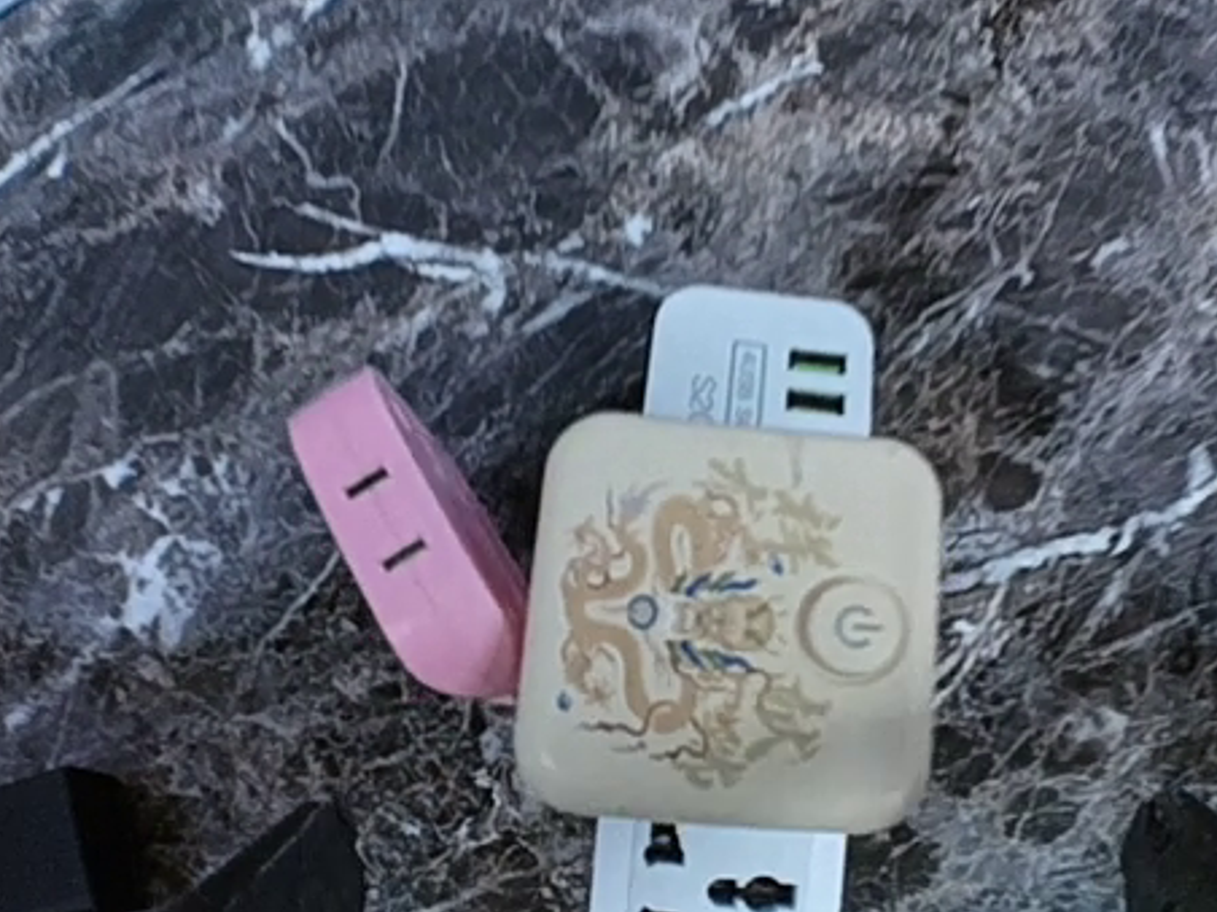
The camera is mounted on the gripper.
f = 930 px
To set a block down between the pink plug at x=429, y=560 and the cream cube adapter at x=731, y=641 in the image, which side of the cream cube adapter at x=731, y=641 should it go on, right or left?
A: left
B: right

A

If a cloth were dragged sideways across the view toward the right, which would be the final one it met, the pink plug at x=429, y=560 or the cream cube adapter at x=731, y=641?
A: the cream cube adapter
B: the pink plug

A

